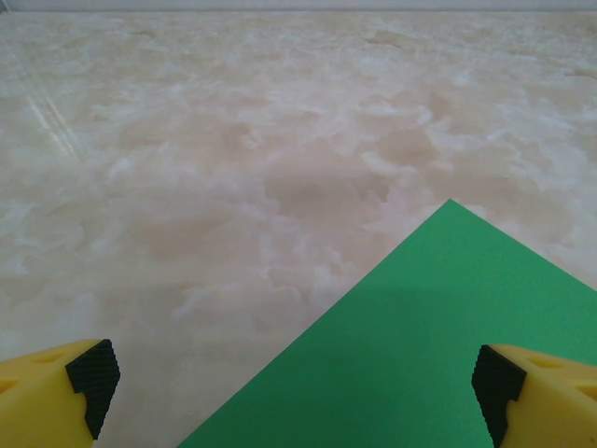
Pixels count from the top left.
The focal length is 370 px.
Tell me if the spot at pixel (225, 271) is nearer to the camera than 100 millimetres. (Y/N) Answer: N
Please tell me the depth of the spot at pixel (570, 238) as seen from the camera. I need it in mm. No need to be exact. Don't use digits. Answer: One hundred ninety-one millimetres
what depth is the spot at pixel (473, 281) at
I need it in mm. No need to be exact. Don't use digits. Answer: One hundred seventy-five millimetres
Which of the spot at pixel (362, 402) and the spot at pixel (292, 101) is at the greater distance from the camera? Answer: The spot at pixel (292, 101)
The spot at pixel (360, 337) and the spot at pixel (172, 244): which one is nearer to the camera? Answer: The spot at pixel (360, 337)
